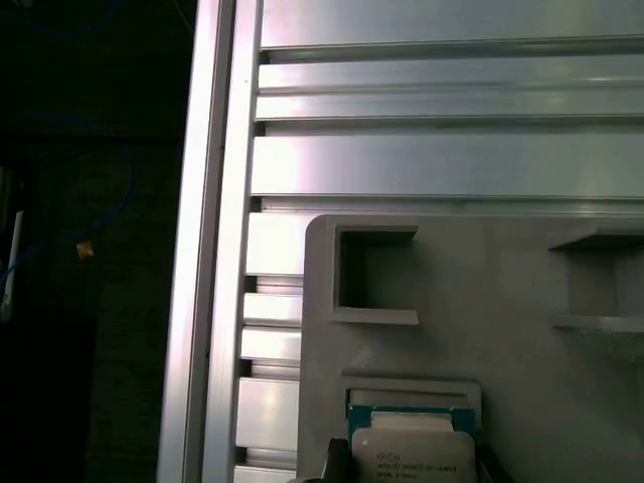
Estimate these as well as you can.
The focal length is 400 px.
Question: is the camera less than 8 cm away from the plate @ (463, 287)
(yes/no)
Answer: No.

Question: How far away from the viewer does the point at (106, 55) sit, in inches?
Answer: 42.6 in.

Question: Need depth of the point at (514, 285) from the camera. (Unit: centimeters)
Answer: 17.1 cm.

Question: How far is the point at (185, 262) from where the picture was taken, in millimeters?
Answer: 230 mm.

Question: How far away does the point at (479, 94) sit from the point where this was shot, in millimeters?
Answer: 219 mm.

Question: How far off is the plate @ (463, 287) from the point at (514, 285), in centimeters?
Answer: 2.2 cm.

